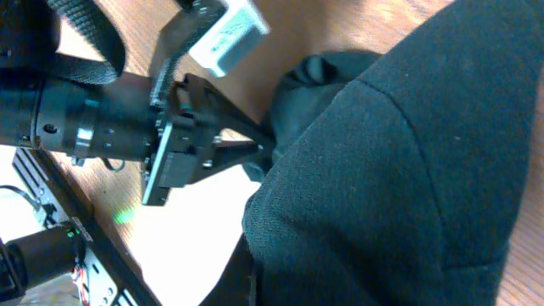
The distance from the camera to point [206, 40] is 15 centimetres.
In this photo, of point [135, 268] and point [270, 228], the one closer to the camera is point [270, 228].
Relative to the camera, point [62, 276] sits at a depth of 35 centimetres.
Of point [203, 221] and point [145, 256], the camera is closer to point [203, 221].
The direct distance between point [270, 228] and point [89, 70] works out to 13 centimetres.
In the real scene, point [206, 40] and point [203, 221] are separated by 20 centimetres, point to point.
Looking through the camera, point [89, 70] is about 14 centimetres away.
